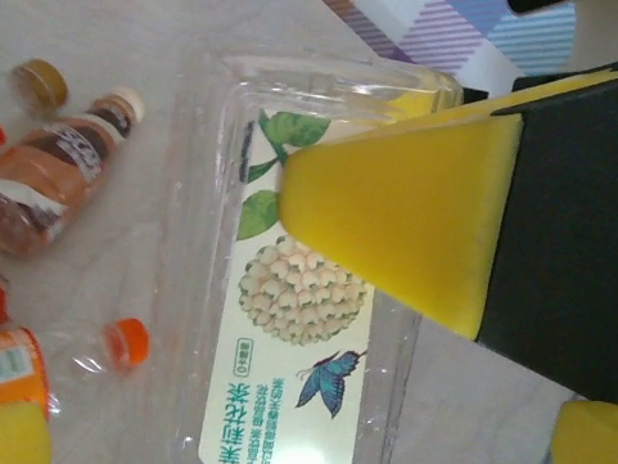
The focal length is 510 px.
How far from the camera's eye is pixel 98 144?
1.169 feet

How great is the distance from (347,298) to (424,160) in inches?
1.29

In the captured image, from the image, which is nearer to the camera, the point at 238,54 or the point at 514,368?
the point at 238,54

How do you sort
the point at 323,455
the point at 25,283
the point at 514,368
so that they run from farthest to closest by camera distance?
the point at 514,368 → the point at 25,283 → the point at 323,455

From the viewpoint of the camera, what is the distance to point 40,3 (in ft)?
1.516

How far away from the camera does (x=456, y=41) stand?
649 millimetres

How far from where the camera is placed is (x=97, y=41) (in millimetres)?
466

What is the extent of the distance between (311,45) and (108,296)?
391 mm

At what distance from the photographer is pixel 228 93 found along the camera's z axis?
92 millimetres

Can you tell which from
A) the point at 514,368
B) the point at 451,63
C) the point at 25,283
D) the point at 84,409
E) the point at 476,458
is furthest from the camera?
the point at 451,63

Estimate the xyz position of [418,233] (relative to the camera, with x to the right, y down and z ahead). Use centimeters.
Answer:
(1.8, 0.0, 8.4)

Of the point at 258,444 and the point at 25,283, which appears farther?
the point at 25,283

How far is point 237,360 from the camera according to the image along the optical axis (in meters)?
0.098

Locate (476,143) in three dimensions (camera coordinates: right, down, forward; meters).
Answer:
(0.026, -0.014, 0.078)

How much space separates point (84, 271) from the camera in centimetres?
35.1

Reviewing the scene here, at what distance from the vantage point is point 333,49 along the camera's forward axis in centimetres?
61.2

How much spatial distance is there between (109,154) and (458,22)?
1.553 feet

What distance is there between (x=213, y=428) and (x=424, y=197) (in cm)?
6.1

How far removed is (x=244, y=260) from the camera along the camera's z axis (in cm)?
9.5

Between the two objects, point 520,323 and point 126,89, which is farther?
point 126,89

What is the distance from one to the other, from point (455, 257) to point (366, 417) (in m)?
0.044

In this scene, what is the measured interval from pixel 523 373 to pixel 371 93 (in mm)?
440

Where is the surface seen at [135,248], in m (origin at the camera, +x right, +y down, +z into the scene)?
(-0.131, 0.013, 0.376)
